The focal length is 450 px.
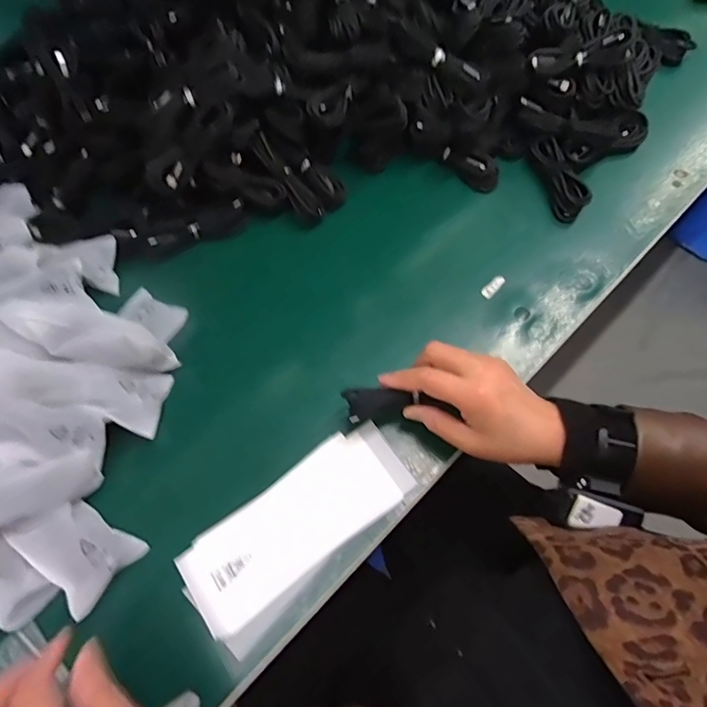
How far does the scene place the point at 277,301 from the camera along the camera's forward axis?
21.01 inches

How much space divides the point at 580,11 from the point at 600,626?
1.987 feet

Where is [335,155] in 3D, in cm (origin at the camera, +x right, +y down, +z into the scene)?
(-2.0, -21.8, 50.0)

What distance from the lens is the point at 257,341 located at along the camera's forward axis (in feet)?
1.747

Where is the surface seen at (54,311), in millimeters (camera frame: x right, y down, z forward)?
(-272, -39, 413)

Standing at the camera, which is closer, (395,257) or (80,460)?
(80,460)

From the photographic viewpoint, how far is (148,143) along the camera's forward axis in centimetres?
46.3

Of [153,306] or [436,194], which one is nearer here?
[153,306]

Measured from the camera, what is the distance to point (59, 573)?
0.348 meters

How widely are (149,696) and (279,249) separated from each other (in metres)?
0.424

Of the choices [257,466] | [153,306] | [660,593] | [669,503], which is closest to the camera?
[660,593]

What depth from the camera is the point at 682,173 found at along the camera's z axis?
0.515 metres

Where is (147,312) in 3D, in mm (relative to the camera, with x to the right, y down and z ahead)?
(-201, -40, 443)

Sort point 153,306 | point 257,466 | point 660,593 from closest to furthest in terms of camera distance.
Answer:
point 660,593 → point 153,306 → point 257,466

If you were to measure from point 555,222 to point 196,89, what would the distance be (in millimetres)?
392

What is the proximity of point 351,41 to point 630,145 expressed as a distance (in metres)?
0.337

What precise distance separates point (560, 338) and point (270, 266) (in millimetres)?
320

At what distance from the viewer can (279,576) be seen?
36.8 centimetres

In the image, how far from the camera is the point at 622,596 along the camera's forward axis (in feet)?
0.729

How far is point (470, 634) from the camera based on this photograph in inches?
9.80

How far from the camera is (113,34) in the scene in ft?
1.657

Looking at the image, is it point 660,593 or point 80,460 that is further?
point 80,460

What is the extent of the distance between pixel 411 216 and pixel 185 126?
0.814 ft
